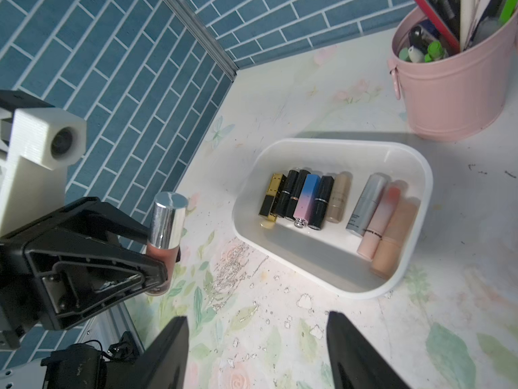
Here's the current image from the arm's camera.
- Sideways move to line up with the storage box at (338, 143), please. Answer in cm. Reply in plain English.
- Roughly 11.2 cm right for the storage box.
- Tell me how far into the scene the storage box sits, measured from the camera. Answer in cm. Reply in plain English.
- Depth: 30.2 cm.
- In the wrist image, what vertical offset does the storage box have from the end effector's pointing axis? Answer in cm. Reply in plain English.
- About 0.8 cm up.
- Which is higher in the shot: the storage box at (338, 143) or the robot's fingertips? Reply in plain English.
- The storage box at (338, 143) is higher in the shot.
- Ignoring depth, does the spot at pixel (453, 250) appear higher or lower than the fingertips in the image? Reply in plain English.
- The spot at pixel (453, 250) is higher in the image.
